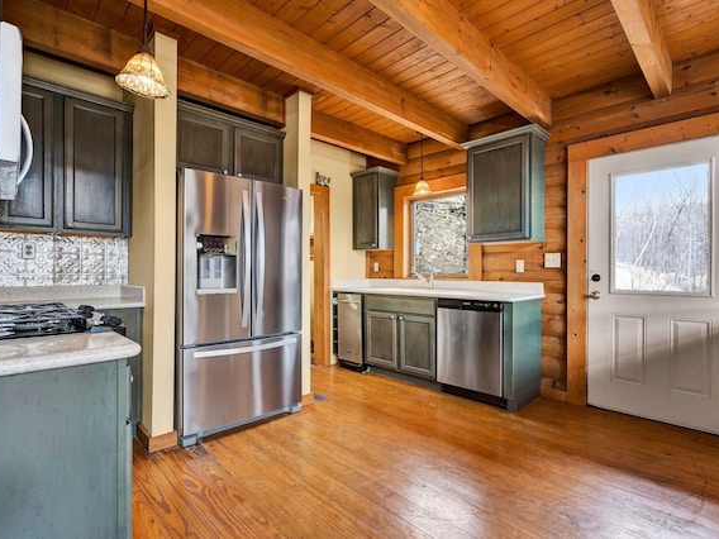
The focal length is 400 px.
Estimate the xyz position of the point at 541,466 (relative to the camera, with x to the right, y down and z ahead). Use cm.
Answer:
(103, 112, 222)

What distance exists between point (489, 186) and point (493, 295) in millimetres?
984

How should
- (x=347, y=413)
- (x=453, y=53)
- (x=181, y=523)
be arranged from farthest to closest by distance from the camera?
(x=347, y=413), (x=453, y=53), (x=181, y=523)

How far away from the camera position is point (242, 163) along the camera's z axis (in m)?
3.09

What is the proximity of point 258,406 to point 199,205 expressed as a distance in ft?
4.73

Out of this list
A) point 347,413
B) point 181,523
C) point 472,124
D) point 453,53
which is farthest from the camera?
point 472,124

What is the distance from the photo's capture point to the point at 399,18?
1.96m

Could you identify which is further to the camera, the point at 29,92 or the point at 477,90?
the point at 477,90

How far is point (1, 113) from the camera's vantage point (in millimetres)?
947

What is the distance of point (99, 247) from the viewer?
2905mm

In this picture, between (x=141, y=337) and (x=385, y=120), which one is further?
(x=385, y=120)

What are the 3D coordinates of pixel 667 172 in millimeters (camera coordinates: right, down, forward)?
(2228, -699, 2813)

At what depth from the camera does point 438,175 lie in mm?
4359

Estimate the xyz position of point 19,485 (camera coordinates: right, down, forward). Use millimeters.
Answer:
(-925, 588, 1094)

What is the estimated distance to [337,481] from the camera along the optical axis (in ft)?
6.83

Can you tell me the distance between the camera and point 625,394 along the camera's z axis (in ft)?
9.78

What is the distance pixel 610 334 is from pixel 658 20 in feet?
7.00

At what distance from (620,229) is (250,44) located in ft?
9.57

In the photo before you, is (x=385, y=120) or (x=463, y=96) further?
(x=385, y=120)

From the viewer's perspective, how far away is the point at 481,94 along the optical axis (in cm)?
331

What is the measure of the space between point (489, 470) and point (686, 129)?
2.66 m

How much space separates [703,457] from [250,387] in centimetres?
286

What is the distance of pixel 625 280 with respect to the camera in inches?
118
